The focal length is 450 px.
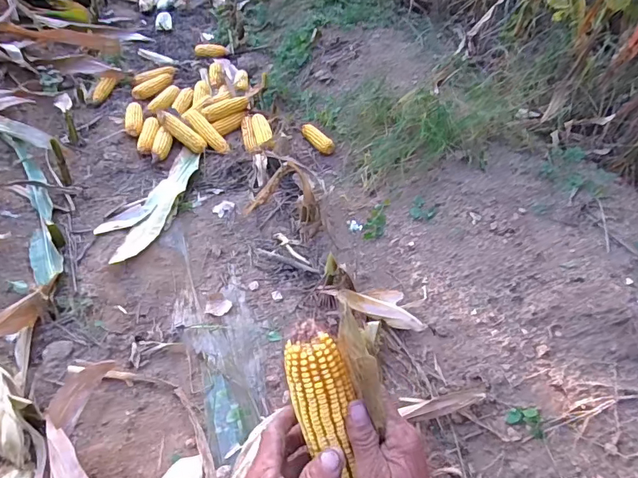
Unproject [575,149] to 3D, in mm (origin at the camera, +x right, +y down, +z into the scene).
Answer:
(800, -282, 1448)

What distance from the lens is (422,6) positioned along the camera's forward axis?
2.389m

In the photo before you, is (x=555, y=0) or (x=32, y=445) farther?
(x=555, y=0)

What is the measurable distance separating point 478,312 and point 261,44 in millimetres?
1671

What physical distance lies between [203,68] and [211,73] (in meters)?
0.069

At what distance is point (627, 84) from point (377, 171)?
3.153 feet

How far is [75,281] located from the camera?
1.057 meters

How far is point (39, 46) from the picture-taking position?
174.3cm

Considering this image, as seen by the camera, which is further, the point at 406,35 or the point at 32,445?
the point at 406,35

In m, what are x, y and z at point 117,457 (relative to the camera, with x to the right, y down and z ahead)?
(-0.366, 0.397, 0.800)

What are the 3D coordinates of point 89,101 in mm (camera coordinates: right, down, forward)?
(-869, -521, 1661)

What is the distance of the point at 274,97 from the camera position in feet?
5.832

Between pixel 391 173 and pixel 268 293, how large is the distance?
547 millimetres

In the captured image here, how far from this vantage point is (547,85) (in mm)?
1577

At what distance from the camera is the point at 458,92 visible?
5.146 ft

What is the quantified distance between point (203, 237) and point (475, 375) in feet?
2.540

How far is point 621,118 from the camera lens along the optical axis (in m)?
1.563

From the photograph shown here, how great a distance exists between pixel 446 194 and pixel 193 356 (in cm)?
81.9

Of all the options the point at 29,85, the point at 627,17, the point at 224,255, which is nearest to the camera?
the point at 224,255

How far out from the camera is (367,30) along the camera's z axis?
6.879 feet

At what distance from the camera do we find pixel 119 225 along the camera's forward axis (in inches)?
47.83

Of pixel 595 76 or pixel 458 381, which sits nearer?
pixel 458 381

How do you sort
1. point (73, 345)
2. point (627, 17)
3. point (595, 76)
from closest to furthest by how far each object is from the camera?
point (73, 345), point (595, 76), point (627, 17)
